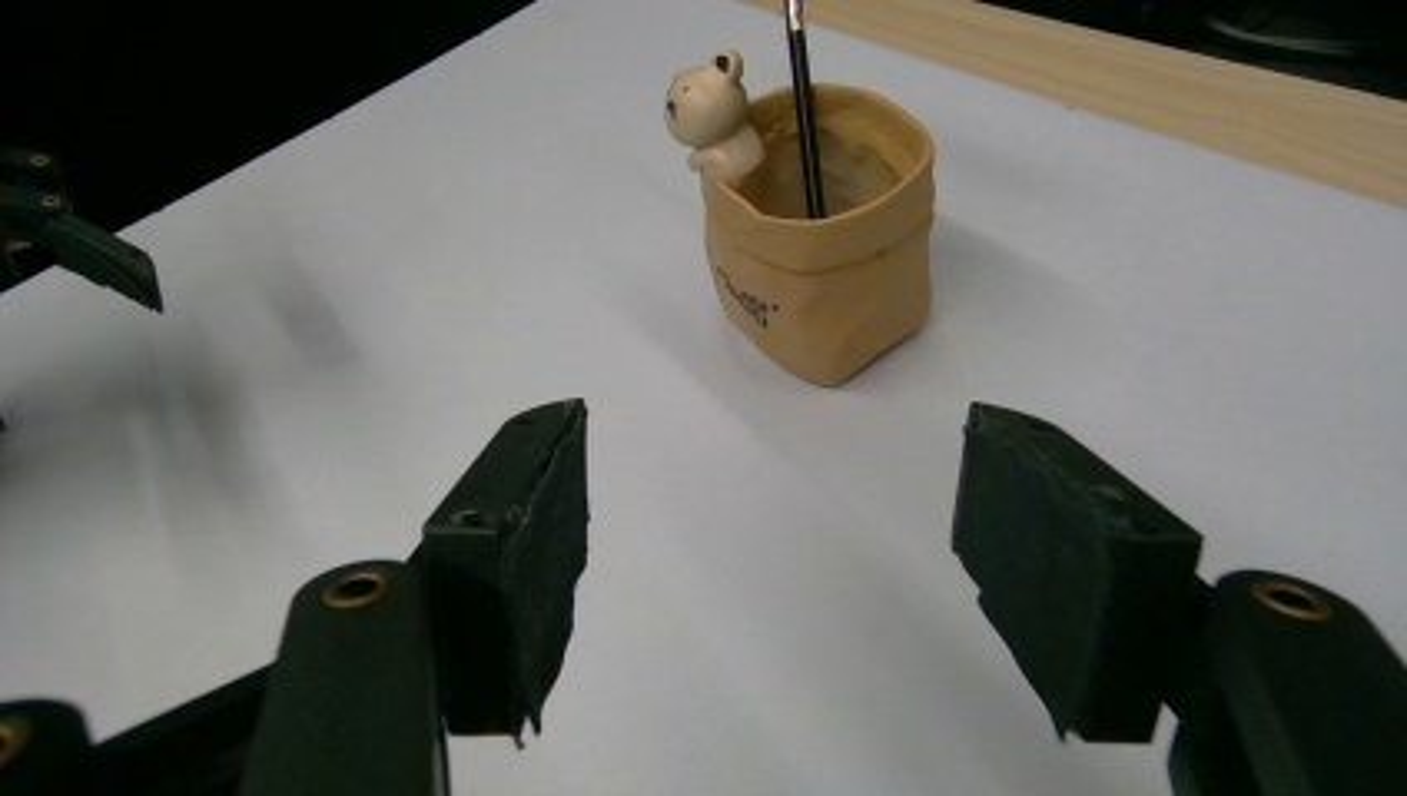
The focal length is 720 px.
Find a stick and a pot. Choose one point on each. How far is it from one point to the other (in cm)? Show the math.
Stick: pixel (804, 104), depth: about 23.4 cm
Pot: pixel (821, 250), depth: about 21.1 cm
Offset across the image: about 5.3 cm
Depth offset = 23.4 - 21.1 = 2.3 cm
Straight-line distance = sqrt(offset across the image^2 + depth offset^2) = sqrt(5.3^2 + 2.3^2) = 5.8 cm
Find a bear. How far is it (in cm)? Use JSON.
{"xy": [715, 111], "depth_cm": 21.8}
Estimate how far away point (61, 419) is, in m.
0.364
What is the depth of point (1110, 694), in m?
0.074
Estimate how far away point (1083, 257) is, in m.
0.272
